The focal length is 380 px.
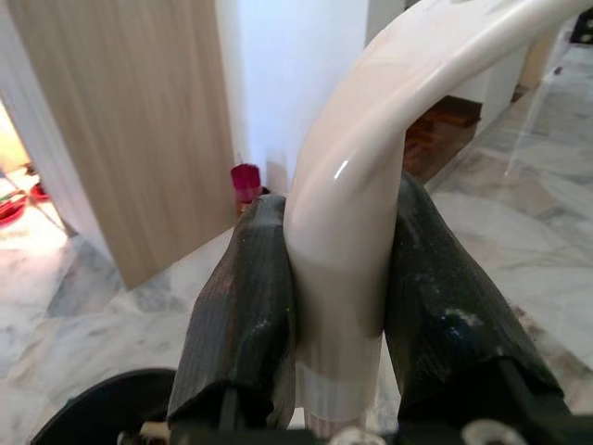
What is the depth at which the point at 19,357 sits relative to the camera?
0.892 meters

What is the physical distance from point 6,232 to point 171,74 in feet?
2.920

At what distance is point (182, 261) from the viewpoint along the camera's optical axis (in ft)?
3.766

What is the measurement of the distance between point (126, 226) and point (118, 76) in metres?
0.366

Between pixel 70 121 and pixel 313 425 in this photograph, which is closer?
pixel 313 425

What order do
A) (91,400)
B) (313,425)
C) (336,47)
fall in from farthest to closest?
(336,47) → (91,400) → (313,425)

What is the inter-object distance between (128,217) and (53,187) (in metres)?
0.296

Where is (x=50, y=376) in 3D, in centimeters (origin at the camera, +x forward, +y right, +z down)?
(85.2, -57.2, 37.2)

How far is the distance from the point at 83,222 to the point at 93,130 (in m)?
0.312

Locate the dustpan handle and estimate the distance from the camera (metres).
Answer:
(348, 251), 0.062 metres

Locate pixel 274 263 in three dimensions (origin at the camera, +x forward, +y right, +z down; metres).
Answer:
(0.062, -0.004, 0.008)

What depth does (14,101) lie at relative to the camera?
875 millimetres

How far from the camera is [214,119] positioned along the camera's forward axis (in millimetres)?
1039

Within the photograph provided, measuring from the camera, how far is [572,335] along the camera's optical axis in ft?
3.021

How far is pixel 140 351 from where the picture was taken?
893mm

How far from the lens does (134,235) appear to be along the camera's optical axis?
3.243ft

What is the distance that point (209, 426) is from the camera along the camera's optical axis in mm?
60

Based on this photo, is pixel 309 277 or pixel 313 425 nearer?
pixel 309 277
